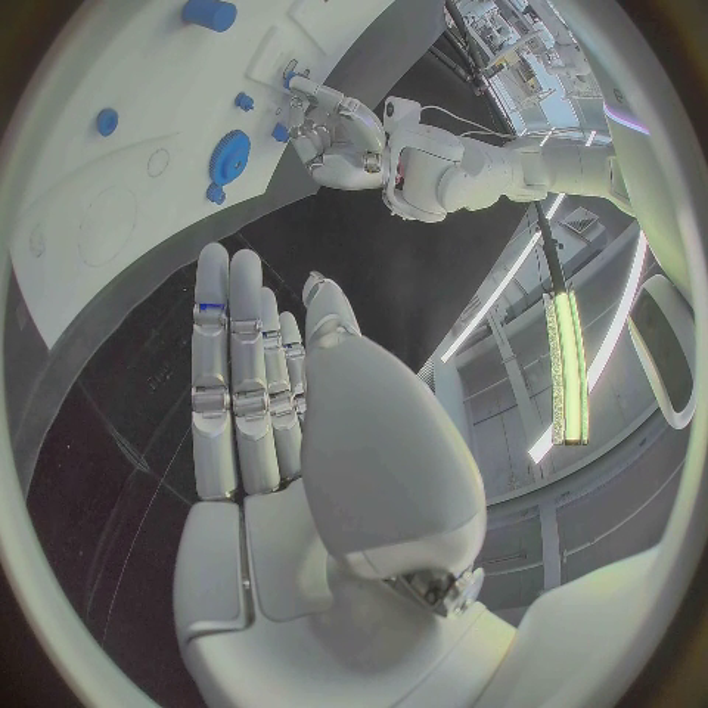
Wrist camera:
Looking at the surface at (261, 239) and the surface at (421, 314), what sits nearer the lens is the surface at (261, 239).
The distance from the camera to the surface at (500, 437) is 2.10 m.
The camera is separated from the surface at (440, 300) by 1.23 m.
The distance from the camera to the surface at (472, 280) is 1.19 m.
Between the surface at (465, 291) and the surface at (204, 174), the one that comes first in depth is the surface at (204, 174).
